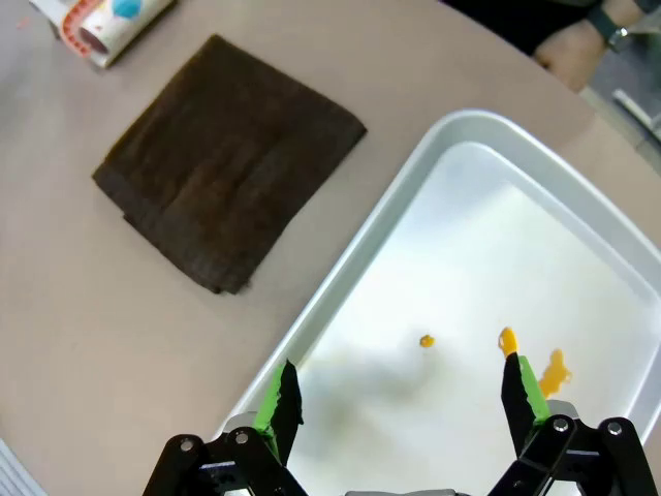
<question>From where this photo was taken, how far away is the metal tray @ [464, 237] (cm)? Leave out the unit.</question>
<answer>25.2</answer>
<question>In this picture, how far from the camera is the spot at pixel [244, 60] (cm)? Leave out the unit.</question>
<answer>27.0</answer>
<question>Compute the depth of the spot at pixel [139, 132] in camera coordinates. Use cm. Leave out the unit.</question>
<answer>26.1</answer>
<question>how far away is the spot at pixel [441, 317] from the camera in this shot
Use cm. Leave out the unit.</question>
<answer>24.4</answer>
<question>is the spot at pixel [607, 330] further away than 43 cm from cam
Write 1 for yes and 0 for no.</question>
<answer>0</answer>
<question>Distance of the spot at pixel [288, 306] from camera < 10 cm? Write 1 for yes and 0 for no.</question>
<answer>0</answer>
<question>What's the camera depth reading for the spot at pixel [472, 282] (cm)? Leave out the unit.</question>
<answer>24.7</answer>
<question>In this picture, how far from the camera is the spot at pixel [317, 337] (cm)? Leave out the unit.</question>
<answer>24.3</answer>
